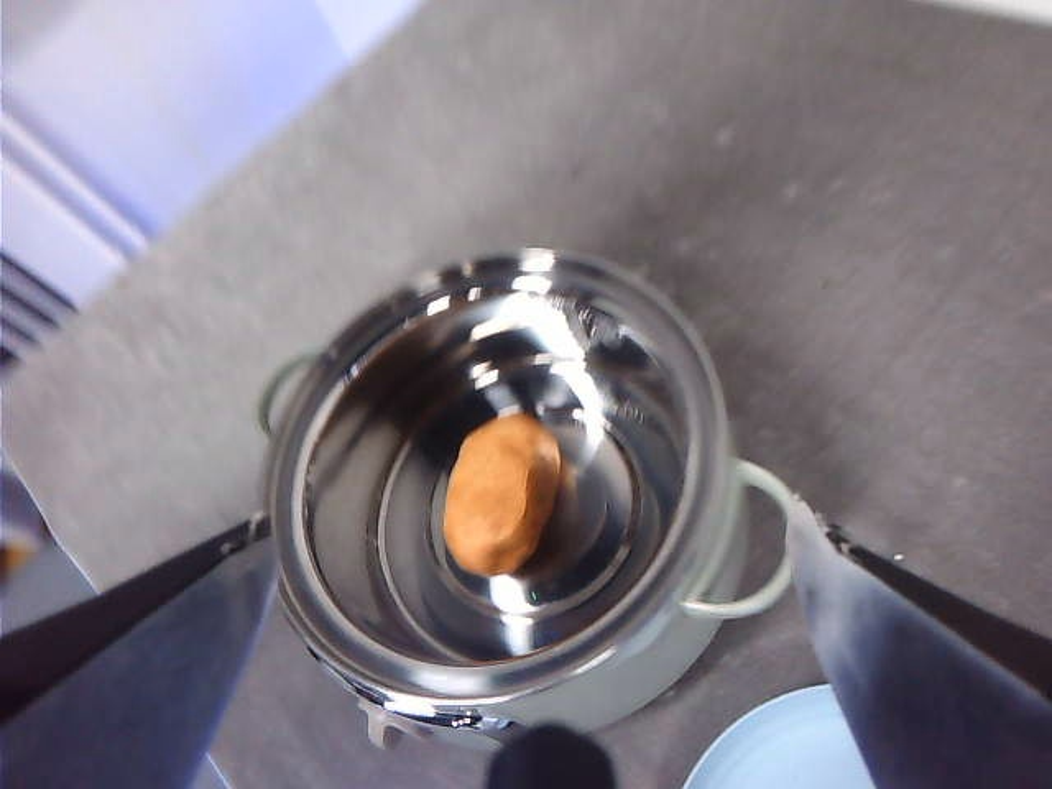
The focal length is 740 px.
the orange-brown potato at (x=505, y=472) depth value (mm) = 384
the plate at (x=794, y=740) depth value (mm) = 373
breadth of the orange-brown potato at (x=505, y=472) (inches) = 2.2
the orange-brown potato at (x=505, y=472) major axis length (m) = 0.085
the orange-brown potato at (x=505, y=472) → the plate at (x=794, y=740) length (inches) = 7.8
